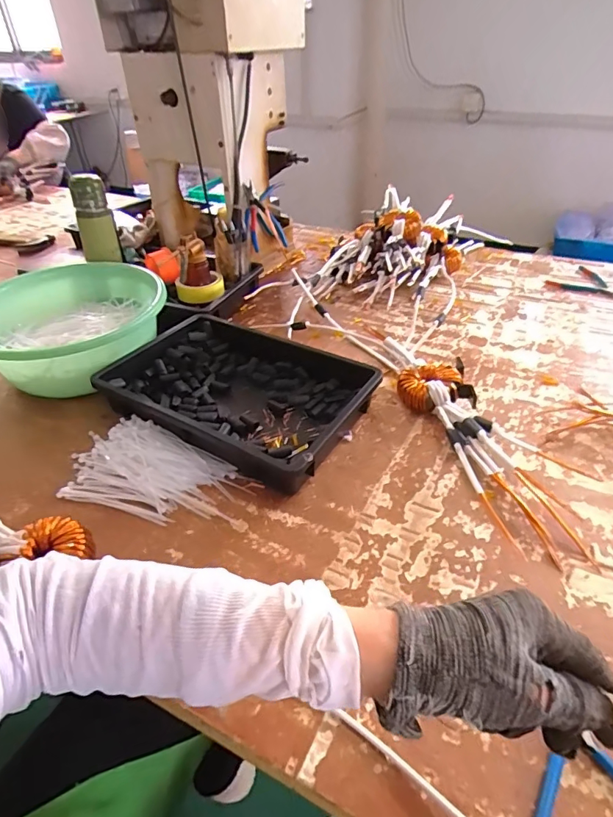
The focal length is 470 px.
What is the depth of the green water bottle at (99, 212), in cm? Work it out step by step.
Opposite edges: (84, 173), (105, 262)
True span: about 18.6 cm
Span in pixels = sqrt((105 - 84)^2 + (262 - 173)^2) = 91 px
Distance = focal length * true span / span in pixels = 470 * 18.6 / 91 = 96.1 cm
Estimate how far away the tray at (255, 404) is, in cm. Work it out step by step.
Opposite edges: (98, 371), (313, 471)
True span: about 36.2 cm
Span in pixels = sqrt((313 - 98)^2 + (471 - 371)^2) = 237 px
Distance = focal length * true span / span in pixels = 470 * 36.2 / 237 = 71.8 cm
